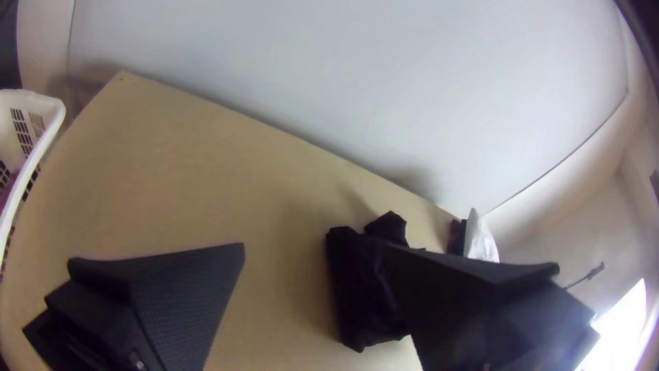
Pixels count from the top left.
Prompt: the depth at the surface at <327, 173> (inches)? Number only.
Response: 20.1

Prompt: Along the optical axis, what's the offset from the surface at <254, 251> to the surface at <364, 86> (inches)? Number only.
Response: 7.5

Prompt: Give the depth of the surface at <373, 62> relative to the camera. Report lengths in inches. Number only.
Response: 18.6

